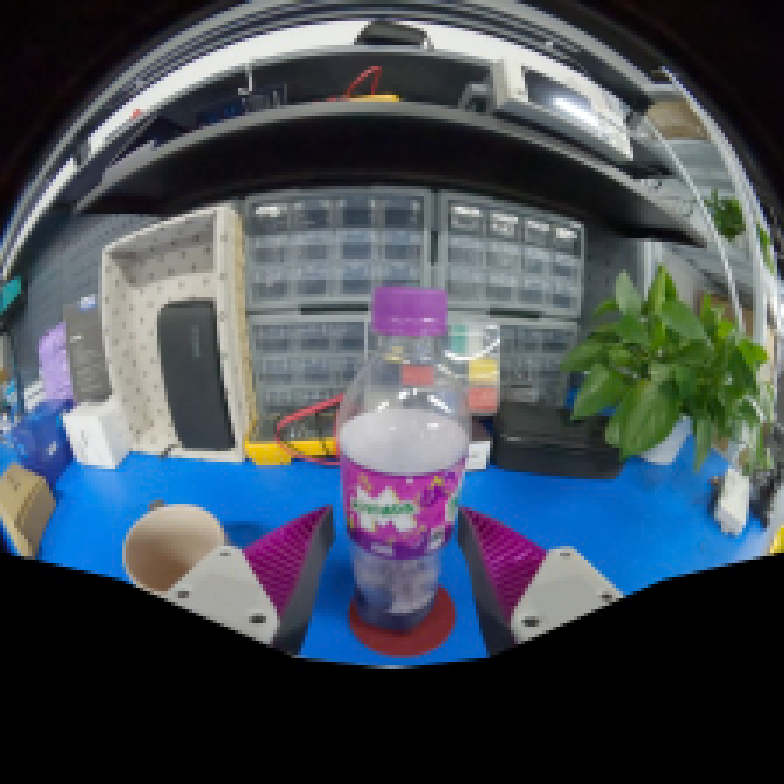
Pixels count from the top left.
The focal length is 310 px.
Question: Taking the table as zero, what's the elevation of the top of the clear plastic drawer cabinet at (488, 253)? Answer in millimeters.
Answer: 366mm

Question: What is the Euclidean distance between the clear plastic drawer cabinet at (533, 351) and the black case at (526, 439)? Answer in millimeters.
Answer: 191mm

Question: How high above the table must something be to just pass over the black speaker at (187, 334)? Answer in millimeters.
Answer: 221mm

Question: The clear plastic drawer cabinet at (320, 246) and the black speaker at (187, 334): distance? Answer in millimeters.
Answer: 218mm

